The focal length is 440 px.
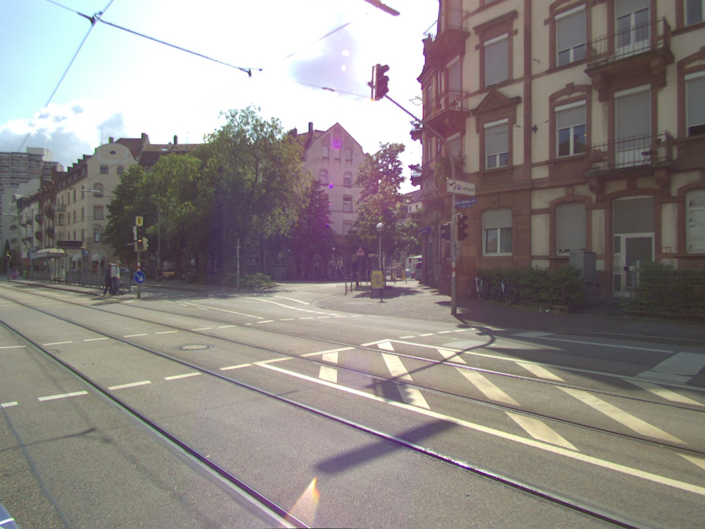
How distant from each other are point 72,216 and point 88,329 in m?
74.0

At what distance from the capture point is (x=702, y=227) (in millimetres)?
15413

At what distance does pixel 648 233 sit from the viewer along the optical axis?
16334 millimetres

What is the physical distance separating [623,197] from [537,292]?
5154mm

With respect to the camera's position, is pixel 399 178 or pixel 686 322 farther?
pixel 399 178

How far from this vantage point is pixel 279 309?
1545 centimetres

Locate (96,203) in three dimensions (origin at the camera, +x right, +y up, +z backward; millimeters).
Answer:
(-39399, 9214, -64734)

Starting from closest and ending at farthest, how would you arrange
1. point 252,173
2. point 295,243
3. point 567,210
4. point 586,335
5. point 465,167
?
point 586,335 → point 567,210 → point 465,167 → point 252,173 → point 295,243

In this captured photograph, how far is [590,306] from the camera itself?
50.2ft

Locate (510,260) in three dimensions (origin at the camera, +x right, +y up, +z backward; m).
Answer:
(6.68, 0.17, -19.31)

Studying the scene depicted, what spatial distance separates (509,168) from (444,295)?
19.7 ft

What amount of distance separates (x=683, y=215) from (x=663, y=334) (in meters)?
7.90

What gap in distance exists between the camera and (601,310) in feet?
45.8

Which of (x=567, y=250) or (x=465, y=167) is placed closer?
(x=567, y=250)

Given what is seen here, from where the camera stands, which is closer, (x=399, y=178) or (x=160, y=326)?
(x=160, y=326)

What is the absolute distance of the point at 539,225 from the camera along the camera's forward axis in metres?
18.6

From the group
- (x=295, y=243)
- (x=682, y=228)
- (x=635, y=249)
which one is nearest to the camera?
(x=682, y=228)

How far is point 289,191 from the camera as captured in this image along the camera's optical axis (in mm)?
32310

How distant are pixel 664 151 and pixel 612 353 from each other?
37.5 ft

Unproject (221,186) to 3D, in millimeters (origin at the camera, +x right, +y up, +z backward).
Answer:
(-9061, 5257, -29765)

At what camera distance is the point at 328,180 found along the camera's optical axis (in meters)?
59.6

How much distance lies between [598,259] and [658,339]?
24.8 ft

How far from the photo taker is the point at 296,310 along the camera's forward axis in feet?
49.7
